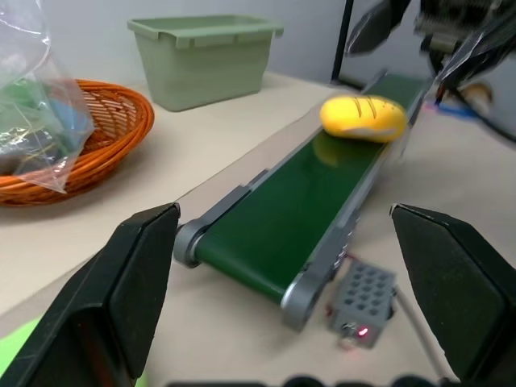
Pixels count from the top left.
Can I get the width of the yellow toy in inches?
2.0
Need depth of the yellow toy from the camera. Answer in inches.
13.8
What is the length of the yellow toy at its widest or tallest, whichever is longer in inches?
3.9
